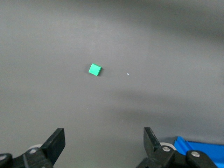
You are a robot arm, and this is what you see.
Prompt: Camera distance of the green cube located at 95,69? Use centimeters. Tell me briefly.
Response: Approximately 51.6 cm.

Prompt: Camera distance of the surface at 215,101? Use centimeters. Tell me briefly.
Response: Approximately 54.6 cm.

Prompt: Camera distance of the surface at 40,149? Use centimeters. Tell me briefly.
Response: Approximately 10.7 cm.

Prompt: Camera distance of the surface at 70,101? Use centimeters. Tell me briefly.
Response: Approximately 57.6 cm.

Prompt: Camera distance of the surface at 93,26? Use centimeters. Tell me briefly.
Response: Approximately 51.3 cm.

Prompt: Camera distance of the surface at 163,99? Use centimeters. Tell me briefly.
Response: Approximately 55.5 cm.

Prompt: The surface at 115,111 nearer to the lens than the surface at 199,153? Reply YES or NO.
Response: NO

